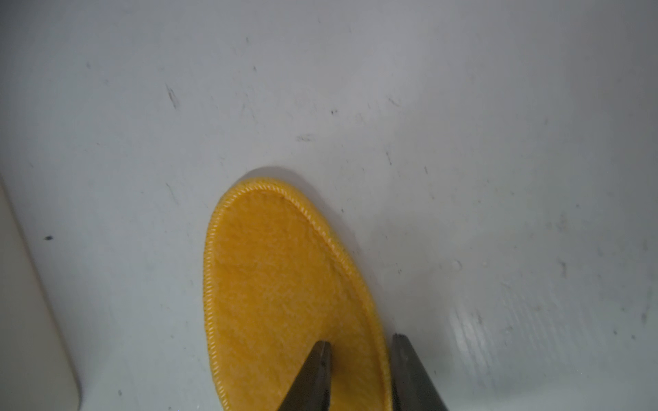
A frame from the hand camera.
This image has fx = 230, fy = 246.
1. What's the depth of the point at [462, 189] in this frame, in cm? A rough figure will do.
8 centimeters.
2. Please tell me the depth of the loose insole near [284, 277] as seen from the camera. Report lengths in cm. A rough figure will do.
9 centimeters.
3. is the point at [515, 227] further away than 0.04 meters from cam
Yes.
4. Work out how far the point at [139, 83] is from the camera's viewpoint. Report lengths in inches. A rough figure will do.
4 inches.
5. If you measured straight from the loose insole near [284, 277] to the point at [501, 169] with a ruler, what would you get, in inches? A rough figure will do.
3 inches.
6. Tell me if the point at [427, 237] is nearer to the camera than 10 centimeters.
Yes.
